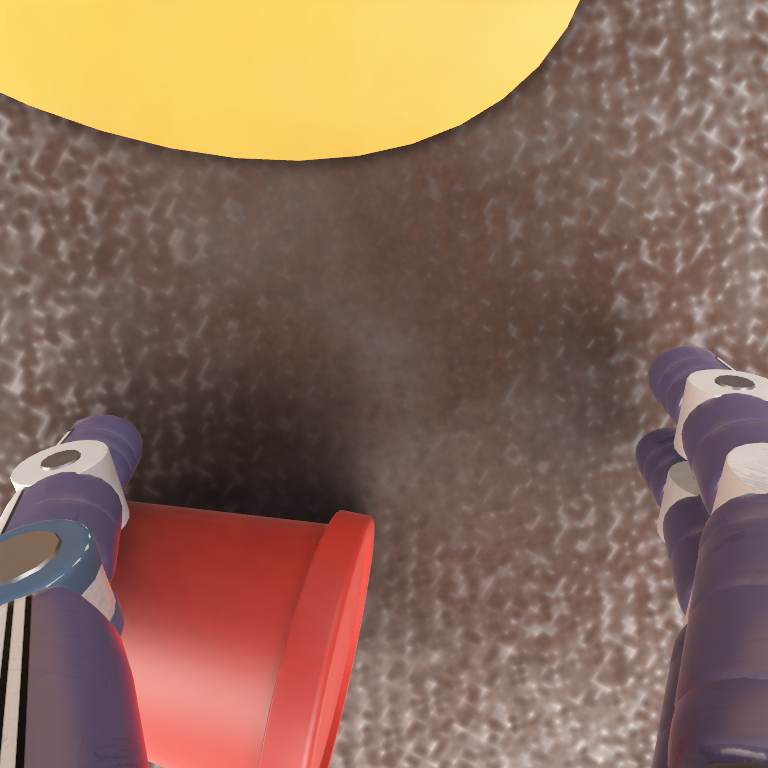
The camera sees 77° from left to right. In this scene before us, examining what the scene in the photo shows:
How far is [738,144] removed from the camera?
5.61 inches

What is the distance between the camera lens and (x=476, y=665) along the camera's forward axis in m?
0.155

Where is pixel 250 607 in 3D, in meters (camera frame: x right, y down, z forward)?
(-0.027, 0.045, 0.097)

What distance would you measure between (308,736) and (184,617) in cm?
3.3

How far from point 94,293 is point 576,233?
14.5 cm

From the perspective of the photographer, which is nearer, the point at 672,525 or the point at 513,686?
the point at 672,525

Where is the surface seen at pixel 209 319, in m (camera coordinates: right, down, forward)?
(-0.052, -0.019, 0.144)

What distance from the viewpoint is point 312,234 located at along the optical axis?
0.142 m

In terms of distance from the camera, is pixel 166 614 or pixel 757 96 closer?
pixel 166 614

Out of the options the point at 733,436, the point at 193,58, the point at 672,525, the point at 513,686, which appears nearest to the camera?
the point at 733,436

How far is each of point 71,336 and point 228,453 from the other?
58mm

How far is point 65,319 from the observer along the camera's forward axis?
0.468 ft

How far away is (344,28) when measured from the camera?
5.29 inches

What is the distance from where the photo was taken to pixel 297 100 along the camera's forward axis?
13.6cm

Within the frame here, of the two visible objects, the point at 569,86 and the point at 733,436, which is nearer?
the point at 733,436

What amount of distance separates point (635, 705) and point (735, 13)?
0.707 feet

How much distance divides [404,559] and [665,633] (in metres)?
0.089

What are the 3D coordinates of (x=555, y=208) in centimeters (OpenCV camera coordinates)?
(5.1, -5.2, 14.3)

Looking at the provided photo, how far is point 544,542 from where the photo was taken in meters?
0.152

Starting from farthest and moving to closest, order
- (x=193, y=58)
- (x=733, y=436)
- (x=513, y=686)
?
(x=513, y=686) → (x=193, y=58) → (x=733, y=436)

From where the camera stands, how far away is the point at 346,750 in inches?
6.18

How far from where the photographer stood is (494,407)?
14.8 cm

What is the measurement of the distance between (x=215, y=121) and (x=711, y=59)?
145 millimetres
